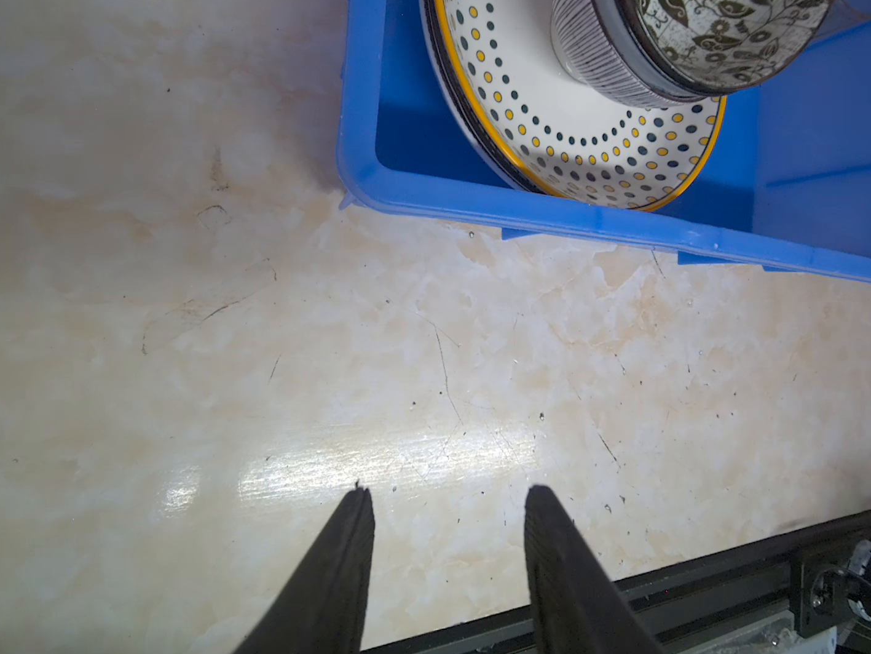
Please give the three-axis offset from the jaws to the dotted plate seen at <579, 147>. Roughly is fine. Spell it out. right: three inches, up: two inches, forward: seven inches
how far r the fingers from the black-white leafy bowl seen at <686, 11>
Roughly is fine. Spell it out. ten inches
